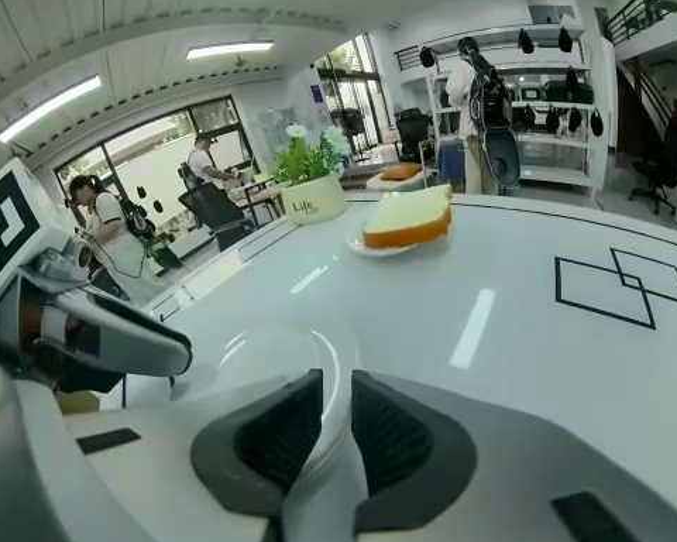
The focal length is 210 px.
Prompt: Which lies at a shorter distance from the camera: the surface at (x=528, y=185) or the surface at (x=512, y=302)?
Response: The surface at (x=512, y=302).

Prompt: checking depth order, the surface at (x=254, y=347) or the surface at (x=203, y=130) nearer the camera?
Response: The surface at (x=254, y=347).

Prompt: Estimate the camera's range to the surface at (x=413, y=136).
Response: 285.7 cm.

